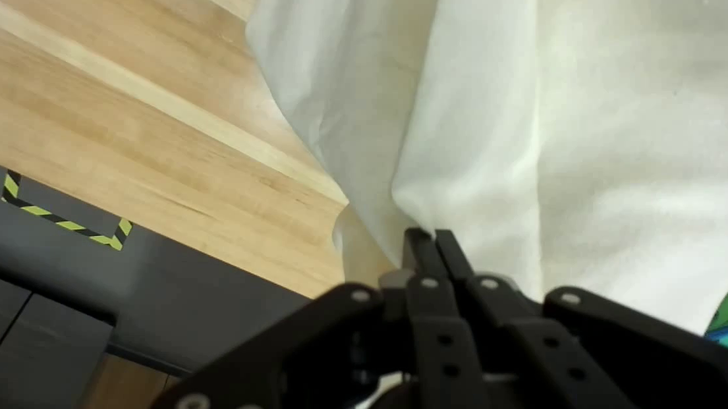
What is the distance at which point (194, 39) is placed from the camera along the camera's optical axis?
440 millimetres

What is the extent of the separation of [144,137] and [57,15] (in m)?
0.135

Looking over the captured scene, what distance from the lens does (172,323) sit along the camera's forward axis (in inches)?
93.18

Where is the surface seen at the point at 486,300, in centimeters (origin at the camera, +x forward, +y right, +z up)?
(12.0, 3.0, -2.4)

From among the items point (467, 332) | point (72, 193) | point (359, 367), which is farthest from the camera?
point (72, 193)

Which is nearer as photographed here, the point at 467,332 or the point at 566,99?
the point at 467,332

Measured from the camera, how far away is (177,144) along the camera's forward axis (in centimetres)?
51.3

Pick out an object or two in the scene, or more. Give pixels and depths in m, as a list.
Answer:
- cream cloth bag (616, 137): 0.181 m

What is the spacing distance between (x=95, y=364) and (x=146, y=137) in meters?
2.049

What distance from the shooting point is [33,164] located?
20.76 inches

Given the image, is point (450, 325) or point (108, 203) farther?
point (108, 203)

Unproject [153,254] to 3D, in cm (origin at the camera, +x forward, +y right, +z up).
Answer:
(206.2, -91.5, -21.7)

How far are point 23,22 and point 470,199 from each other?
0.461 metres

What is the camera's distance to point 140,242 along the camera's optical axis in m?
2.013

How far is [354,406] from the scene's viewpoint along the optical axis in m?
0.116

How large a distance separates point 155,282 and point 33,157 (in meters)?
1.809

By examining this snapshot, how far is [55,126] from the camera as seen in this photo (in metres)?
0.497

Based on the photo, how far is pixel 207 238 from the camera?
0.603 m
